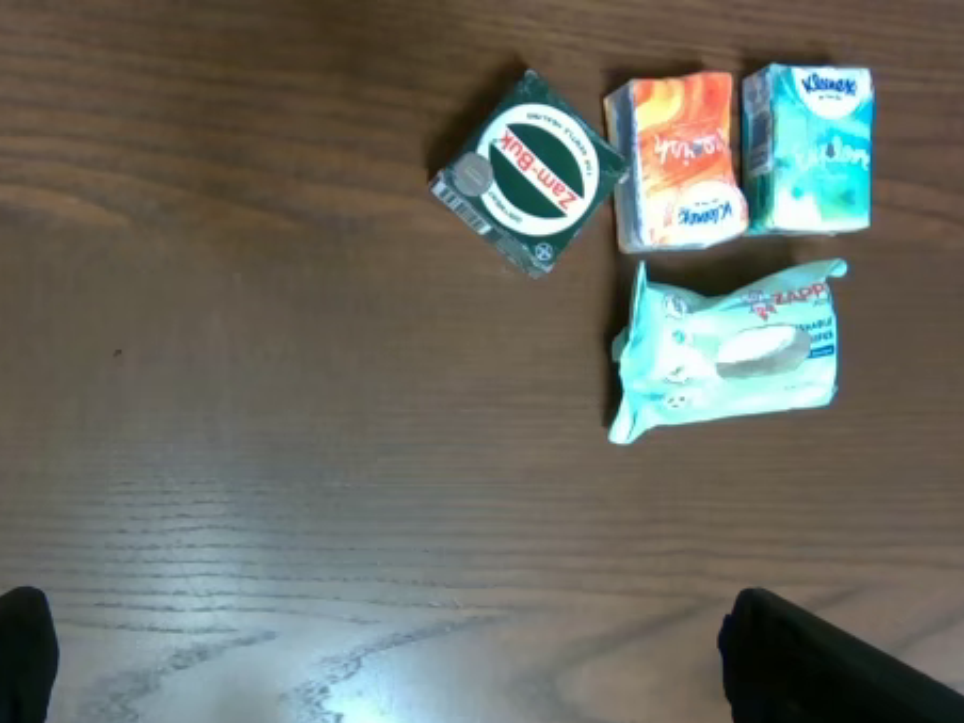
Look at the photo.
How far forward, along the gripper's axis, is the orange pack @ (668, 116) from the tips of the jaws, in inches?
About 9.8 inches, forward only.

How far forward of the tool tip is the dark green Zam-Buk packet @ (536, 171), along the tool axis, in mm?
Approximately 237 millimetres.

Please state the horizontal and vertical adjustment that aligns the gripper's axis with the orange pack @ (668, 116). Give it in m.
It's 0.124 metres right and 0.045 metres up.

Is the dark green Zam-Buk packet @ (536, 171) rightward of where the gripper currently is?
yes

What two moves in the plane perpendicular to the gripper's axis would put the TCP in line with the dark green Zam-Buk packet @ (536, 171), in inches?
You'd move 2.6 inches right and 0.9 inches up.

